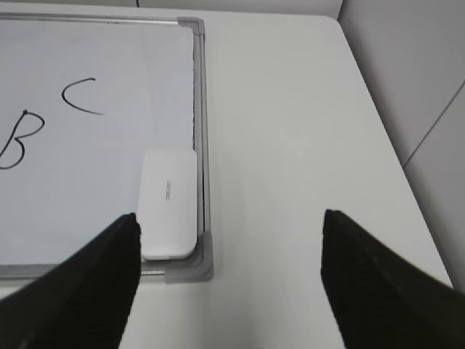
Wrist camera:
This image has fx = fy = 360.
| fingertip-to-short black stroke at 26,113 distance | 44 centimeters. |
